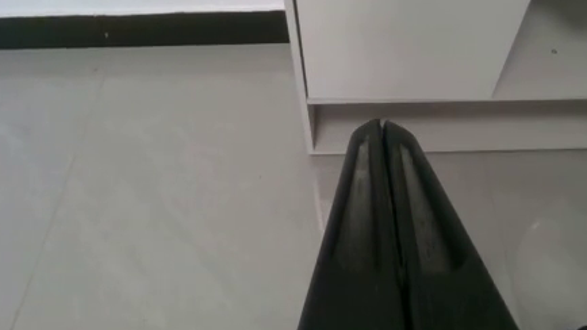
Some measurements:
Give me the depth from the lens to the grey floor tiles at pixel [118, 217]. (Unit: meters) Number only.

0.734

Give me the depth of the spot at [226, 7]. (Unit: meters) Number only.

0.834

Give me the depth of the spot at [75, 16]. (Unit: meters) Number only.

0.868

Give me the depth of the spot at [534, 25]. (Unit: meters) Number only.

0.648

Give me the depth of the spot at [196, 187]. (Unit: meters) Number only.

0.745

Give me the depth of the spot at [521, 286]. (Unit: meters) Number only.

0.608

